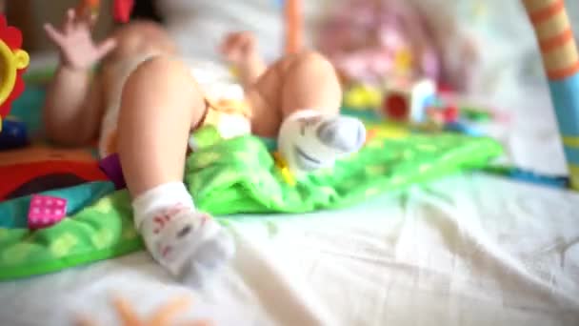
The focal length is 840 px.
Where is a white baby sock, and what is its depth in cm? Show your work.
Pixel: (181, 233)
Endpoints: (142, 193), (216, 269)
Size in pixels = sqrt((216 - 142)^2 + (269 - 193)^2) = 106 px
Actual size: about 9.9 cm
Distance = focal length * actual size / size in pixels = 840 * 9.9 / 106 = 78.5 cm
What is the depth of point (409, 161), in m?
1.042
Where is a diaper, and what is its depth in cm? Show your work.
Pixel: (214, 95)
Endpoints: (106, 109), (245, 97)
Size in pixels = sqrt((245 - 106)^2 + (109 - 97)^2) = 140 px
Actual size: about 17.0 cm
Distance = focal length * actual size / size in pixels = 840 * 17.0 / 140 = 102.0 cm
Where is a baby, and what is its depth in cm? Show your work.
Pixel: (181, 104)
Endpoints: (47, 101), (358, 147)
Size in pixels = sqrt((358 - 47)^2 + (147 - 101)^2) = 314 px
Actual size: about 35.5 cm
Distance = focal length * actual size / size in pixels = 840 * 35.5 / 314 = 95.0 cm
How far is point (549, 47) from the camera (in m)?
0.992
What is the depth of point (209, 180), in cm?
86.2
